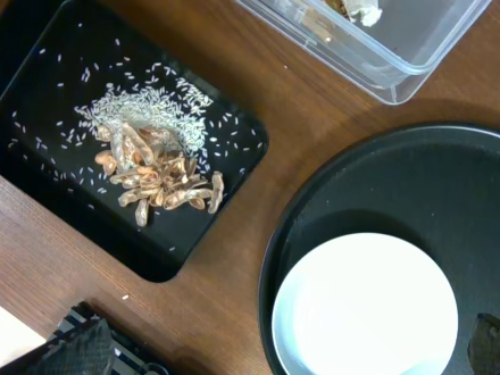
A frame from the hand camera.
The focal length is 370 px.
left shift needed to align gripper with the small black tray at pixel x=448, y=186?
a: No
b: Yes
a: No
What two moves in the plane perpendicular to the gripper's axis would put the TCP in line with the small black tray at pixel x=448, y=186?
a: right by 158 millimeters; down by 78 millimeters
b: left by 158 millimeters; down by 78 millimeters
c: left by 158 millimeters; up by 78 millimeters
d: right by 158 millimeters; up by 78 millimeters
a: right by 158 millimeters; down by 78 millimeters
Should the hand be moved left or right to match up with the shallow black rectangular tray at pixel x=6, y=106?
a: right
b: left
b: left
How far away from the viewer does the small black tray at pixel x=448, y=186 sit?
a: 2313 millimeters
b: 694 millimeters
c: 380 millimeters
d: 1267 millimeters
c: 380 millimeters
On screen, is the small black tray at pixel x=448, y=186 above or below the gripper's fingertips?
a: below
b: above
b: above
